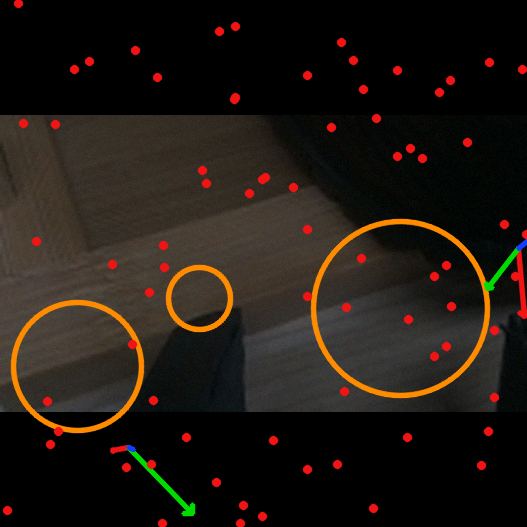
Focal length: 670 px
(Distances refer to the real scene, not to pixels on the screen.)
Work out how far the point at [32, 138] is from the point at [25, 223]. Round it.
approximately 0.02 m
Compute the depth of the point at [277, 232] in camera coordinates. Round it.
approximately 0.12 m
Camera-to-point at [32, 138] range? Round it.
approximately 0.14 m
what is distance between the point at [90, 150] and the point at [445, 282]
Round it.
approximately 0.08 m
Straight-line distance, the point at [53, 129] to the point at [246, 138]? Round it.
approximately 0.04 m
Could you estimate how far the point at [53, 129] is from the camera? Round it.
approximately 0.14 m
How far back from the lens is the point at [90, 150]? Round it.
approximately 0.14 m
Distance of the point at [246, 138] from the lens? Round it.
approximately 0.14 m
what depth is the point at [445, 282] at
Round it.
approximately 0.12 m
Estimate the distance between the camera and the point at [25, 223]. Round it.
approximately 0.12 m
